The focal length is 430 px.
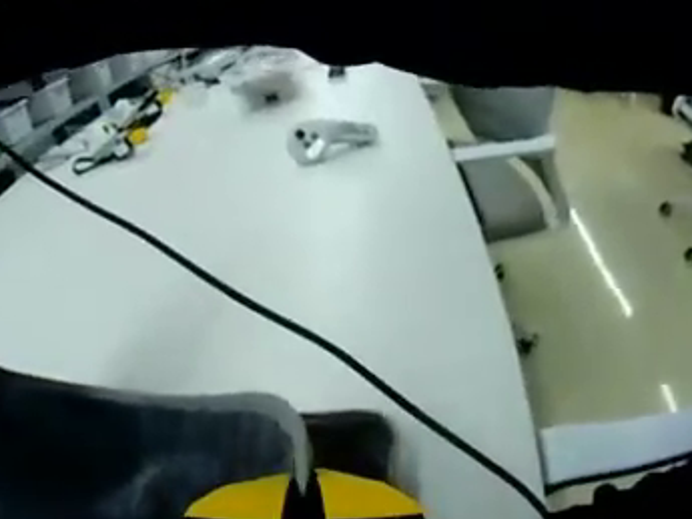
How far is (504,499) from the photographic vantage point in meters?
0.200

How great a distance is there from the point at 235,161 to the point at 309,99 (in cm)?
31.4

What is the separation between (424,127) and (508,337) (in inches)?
17.25

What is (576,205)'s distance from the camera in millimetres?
1887

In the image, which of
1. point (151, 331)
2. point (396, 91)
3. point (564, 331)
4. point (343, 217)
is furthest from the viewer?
point (564, 331)

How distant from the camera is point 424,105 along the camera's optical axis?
2.413 ft

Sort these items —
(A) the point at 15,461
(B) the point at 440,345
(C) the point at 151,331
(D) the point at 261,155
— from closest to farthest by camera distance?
(A) the point at 15,461 → (B) the point at 440,345 → (C) the point at 151,331 → (D) the point at 261,155

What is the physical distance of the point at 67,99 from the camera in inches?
103.82

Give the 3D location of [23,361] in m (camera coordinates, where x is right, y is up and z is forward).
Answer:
(-0.345, -0.107, 0.351)

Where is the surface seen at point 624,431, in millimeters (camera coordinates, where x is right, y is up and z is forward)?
(256, -146, 299)

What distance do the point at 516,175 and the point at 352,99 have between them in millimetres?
455

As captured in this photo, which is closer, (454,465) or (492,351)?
(454,465)

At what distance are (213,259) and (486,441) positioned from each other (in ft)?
1.076

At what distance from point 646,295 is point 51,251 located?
1.848 meters

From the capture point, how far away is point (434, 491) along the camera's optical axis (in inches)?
8.40

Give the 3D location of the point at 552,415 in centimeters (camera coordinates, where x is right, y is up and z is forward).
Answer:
(62.3, -44.4, 109.0)

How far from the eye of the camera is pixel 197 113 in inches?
39.61

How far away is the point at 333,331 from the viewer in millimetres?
329

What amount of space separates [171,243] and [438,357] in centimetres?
34.8

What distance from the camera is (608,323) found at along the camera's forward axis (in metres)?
1.309

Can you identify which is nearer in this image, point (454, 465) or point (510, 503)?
point (510, 503)

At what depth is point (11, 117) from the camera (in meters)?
2.059

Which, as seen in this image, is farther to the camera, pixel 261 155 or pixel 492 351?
pixel 261 155
